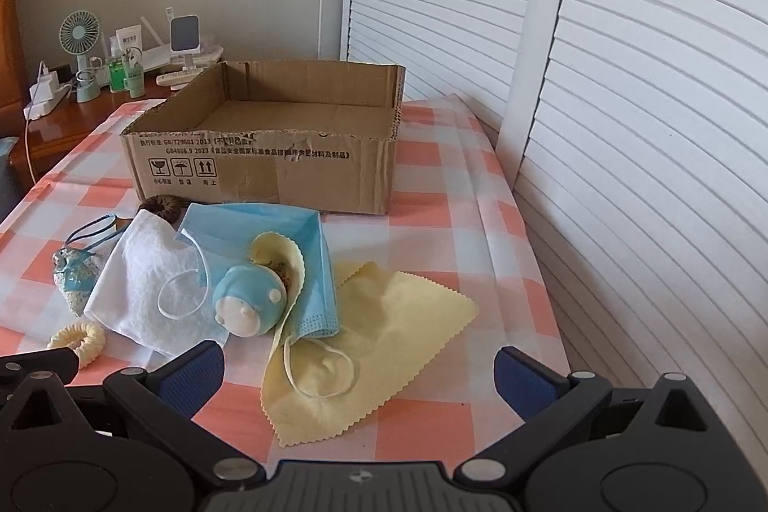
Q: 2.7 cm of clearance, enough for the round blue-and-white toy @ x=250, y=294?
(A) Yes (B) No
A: B
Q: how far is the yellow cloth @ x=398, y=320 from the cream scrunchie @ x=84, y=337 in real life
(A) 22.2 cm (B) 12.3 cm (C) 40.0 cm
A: A
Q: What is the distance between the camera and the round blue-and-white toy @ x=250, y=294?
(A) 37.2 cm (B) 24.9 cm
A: B
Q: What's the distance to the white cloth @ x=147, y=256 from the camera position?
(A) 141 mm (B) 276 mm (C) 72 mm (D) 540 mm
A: B
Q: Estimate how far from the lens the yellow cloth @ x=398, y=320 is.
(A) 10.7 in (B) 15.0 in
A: A
